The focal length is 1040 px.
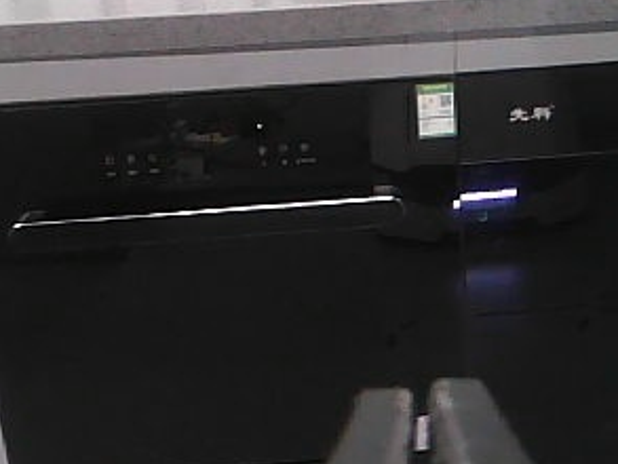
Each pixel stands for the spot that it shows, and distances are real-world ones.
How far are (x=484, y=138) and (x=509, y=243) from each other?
0.139 m

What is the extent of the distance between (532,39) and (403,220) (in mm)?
261

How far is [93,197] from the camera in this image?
123.2 centimetres

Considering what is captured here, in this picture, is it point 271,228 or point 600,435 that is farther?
point 600,435

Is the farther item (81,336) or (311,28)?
(81,336)

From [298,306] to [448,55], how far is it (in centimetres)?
35.6

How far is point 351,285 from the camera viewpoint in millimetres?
1272

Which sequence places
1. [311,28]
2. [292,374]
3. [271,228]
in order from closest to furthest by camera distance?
[311,28], [271,228], [292,374]

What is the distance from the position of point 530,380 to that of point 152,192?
20.72 inches

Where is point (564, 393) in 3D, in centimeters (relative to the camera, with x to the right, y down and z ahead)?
(32.7, 20.9, 133.0)

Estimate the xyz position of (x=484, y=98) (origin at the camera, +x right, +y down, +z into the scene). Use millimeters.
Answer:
(200, -153, 1182)

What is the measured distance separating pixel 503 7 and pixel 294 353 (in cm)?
49.2

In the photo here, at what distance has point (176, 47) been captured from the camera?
116.7cm

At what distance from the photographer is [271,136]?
3.952ft

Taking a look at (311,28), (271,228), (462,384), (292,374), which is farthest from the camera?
(292,374)

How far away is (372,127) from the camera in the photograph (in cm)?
119.9

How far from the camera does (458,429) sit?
0.338ft

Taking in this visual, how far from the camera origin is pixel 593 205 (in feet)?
4.032

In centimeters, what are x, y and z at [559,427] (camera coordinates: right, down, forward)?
(32.6, 25.5, 134.9)

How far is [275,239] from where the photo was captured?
4.091 ft

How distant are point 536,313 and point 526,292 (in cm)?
3.3

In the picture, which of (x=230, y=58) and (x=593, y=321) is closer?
(x=230, y=58)

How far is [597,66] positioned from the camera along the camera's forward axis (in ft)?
3.814
